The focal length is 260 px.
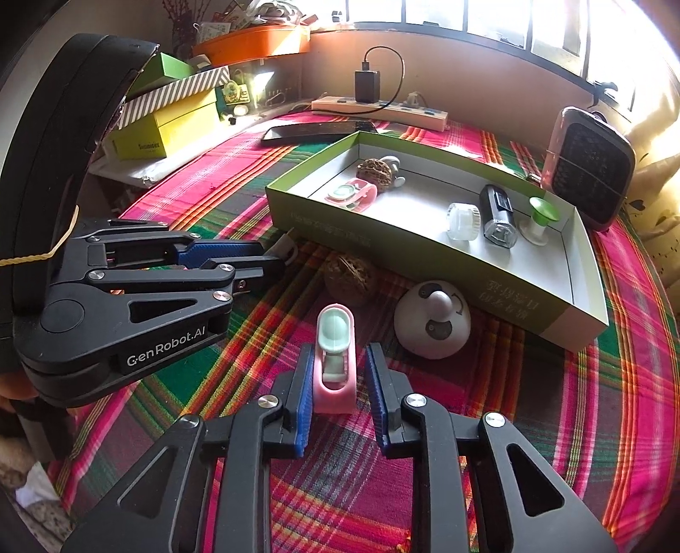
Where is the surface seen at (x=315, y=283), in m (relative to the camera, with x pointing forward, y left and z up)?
(0.160, 0.014, 0.001)

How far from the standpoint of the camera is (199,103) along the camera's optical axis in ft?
1.147

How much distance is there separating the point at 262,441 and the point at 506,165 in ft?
1.357

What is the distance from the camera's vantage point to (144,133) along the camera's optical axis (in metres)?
0.325

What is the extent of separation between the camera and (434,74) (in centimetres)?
39.7

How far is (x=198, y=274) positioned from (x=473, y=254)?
17.4 cm

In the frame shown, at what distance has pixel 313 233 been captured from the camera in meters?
0.173

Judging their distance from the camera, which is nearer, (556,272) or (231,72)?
(556,272)

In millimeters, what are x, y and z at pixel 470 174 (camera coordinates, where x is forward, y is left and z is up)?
(214, -128, 107)

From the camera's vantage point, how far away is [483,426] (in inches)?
2.46

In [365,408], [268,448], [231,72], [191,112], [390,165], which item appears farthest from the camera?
[231,72]

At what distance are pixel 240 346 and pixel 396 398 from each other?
0.299 feet

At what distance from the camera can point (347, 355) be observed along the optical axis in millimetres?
110

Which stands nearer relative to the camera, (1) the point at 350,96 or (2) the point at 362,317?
(2) the point at 362,317

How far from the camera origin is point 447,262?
0.132m

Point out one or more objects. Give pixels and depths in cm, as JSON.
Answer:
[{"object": "round knob", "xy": [432, 321], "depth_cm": 12.0}, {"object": "mint-green insert", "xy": [335, 362], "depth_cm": 10.9}, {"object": "brown wrinkled walnut", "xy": [351, 275], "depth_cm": 13.4}]

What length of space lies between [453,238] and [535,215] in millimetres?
86

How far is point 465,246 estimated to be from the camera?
6.95 inches
